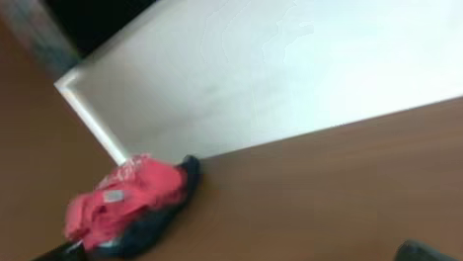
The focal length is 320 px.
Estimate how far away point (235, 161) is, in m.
0.787
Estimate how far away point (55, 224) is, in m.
0.913
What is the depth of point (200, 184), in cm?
78.1
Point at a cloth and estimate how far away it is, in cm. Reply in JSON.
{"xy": [139, 188], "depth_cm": 64.0}
